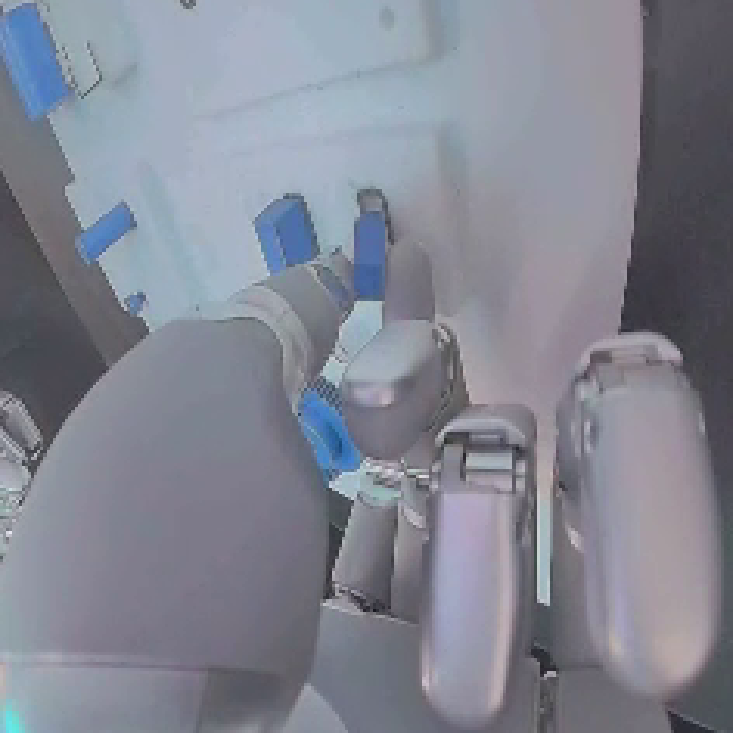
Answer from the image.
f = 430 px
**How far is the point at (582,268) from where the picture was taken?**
108 mm

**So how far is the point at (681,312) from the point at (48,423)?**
1289 mm

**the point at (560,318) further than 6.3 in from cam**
no

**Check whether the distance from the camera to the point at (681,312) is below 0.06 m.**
no

